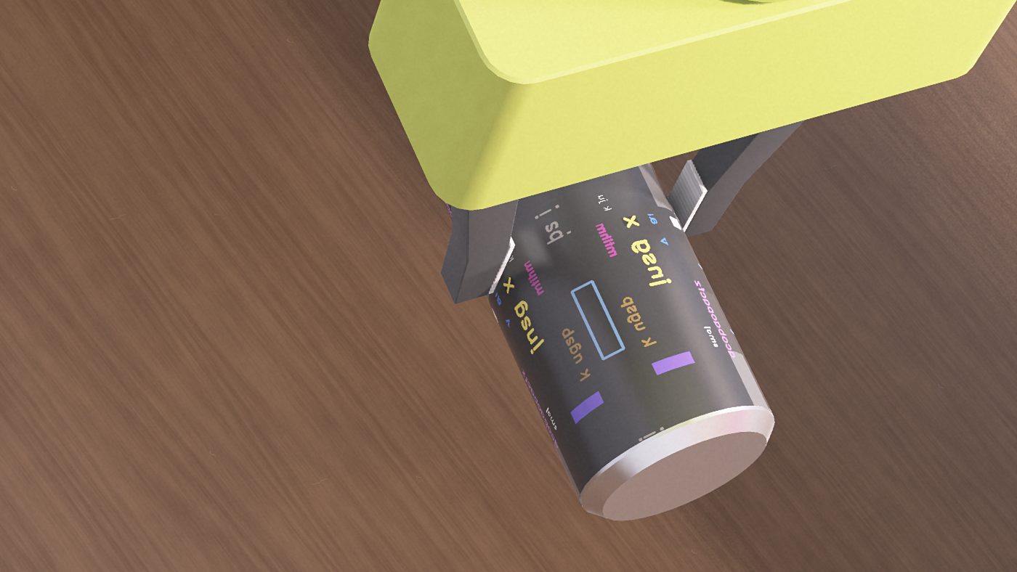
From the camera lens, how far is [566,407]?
30.60 inches

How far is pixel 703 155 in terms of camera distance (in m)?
0.795

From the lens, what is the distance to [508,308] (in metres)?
0.792

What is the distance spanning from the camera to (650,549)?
5.862 ft

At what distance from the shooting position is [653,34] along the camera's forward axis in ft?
2.154

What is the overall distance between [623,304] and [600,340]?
11 millimetres

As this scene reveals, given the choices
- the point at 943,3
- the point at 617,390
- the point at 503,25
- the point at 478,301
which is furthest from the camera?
the point at 478,301

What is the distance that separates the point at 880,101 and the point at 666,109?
4.263ft

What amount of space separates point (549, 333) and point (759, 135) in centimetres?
7.1

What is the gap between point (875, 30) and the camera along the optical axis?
692 millimetres

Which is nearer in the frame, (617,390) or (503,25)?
(503,25)

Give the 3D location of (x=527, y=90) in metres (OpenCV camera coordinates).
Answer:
(0.004, -0.040, 0.648)

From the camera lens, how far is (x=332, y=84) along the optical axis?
1886mm

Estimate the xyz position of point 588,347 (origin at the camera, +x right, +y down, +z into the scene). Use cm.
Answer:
(2.0, 1.5, 77.4)

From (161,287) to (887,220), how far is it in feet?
1.480

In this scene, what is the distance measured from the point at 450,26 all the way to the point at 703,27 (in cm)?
5.3

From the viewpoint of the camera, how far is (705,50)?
0.665m

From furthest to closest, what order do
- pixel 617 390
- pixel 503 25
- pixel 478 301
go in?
pixel 478 301 > pixel 617 390 > pixel 503 25

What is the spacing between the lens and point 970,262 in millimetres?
1925

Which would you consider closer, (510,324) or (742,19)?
(742,19)

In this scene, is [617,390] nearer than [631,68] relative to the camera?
No

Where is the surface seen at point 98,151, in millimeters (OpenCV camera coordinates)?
(-239, -79, 1830)

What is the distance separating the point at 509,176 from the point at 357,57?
122.6cm
